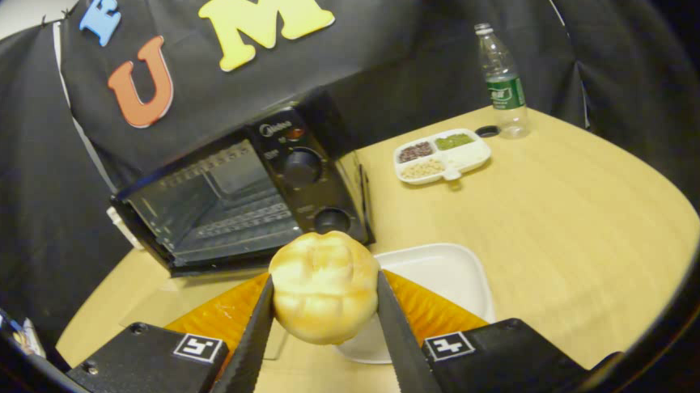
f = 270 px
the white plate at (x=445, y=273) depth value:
239 millimeters.
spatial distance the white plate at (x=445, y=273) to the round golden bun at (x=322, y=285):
163 millimeters.
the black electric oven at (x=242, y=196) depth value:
498 millimeters.
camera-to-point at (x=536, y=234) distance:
225 millimeters.
